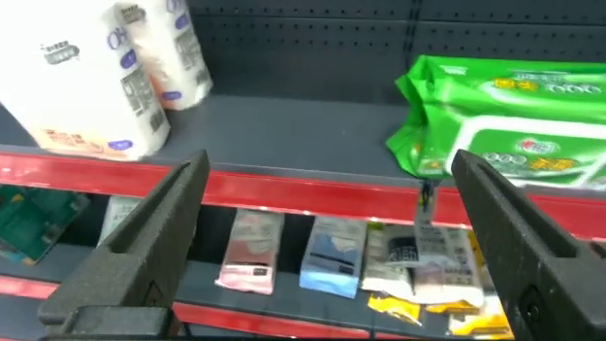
### closest to cam between the surface at 154,45 and the white packs located at 92,76? Format: JSON
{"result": "white packs located at 92,76"}

### Need depth of the green pack located at 520,119 from the camera. In meters, please. Format: JSON
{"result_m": 0.25}

### Tell me if the surface at 222,286 is beyond 0.28 metres from the camera. Format: JSON
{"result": true}

### How much distance lies between the white packs located at 92,76 and the green pack located at 520,119, point to point? In meters, please. Format: JSON
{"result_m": 0.37}

### Find which of the surface at 592,118 and the surface at 536,318 lies farther from the camera. Format: JSON
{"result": "surface at 592,118"}

### Work out how far the surface at 22,281 is from the camera's viewpoint. In meters, please. Format: JSON
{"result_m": 0.70}

### Who's closer to the camera, the surface at 274,238 or the surface at 317,207? Format: JSON
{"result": "surface at 317,207"}

